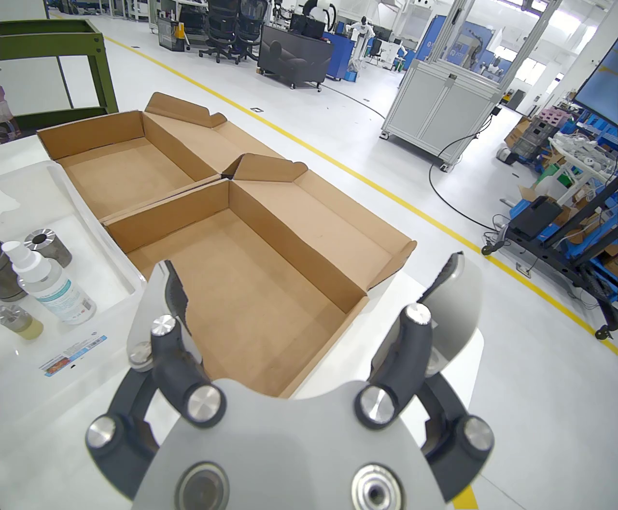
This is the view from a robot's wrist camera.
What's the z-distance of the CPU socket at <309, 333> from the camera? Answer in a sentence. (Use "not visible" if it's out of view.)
not visible
